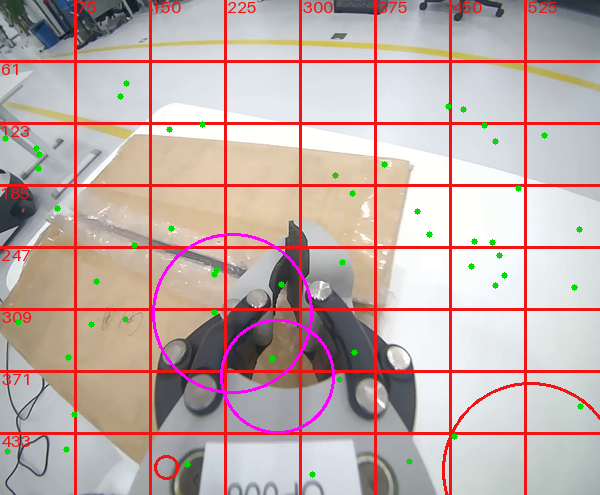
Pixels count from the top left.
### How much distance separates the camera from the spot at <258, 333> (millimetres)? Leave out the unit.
86

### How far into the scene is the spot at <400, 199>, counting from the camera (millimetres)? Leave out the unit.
159

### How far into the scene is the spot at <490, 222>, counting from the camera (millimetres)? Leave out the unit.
308

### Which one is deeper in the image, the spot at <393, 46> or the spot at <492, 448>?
spot at <393, 46>

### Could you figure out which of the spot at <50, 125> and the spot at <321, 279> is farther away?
spot at <50, 125>

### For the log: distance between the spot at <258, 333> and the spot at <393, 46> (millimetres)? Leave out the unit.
2343

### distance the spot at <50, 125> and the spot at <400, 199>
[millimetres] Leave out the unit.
3508

